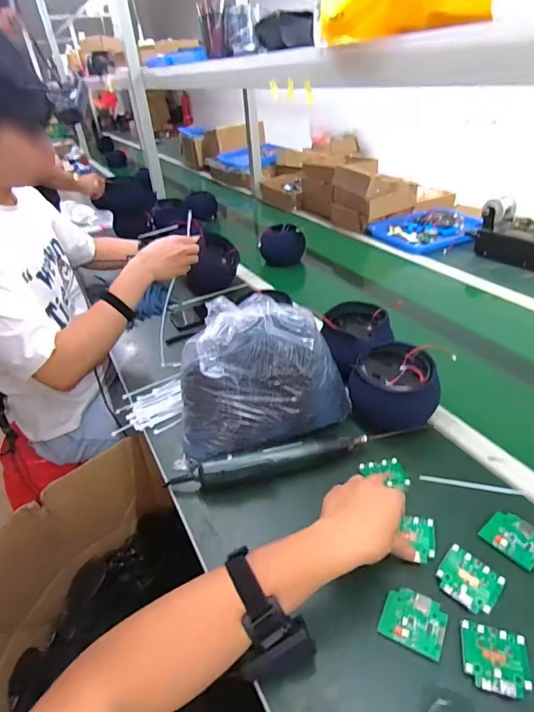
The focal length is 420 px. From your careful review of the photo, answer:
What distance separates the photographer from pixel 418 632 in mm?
422

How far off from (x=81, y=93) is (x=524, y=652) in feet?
3.384

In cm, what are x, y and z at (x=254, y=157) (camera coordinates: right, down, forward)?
(-5.4, -88.3, 190.3)

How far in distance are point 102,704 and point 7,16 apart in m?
1.954

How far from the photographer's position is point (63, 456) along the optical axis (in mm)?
1045

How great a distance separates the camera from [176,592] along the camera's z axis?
38.1cm

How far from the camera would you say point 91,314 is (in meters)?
0.811

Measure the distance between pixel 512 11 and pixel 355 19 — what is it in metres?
0.193

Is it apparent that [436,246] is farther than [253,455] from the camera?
Yes

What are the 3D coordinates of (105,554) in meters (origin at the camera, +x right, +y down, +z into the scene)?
(-0.359, 0.441, 0.931)

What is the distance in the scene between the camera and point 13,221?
2.851 feet

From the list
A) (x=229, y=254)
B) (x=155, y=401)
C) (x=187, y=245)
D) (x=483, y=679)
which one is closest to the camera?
(x=483, y=679)

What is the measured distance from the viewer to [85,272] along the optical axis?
130.8cm

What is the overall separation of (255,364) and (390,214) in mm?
1074

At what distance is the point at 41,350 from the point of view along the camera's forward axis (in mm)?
797

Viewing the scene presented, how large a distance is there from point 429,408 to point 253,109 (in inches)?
64.34

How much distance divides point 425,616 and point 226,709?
0.587m

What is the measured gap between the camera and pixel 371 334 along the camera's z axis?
75.6cm

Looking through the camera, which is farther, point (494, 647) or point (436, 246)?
point (436, 246)

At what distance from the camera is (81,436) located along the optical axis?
3.387ft

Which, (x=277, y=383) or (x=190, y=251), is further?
(x=190, y=251)

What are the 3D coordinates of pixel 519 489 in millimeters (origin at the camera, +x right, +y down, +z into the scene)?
(337, 178, 563)

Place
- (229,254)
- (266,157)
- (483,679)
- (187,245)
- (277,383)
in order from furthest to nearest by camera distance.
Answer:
(266,157) > (229,254) > (187,245) > (277,383) > (483,679)
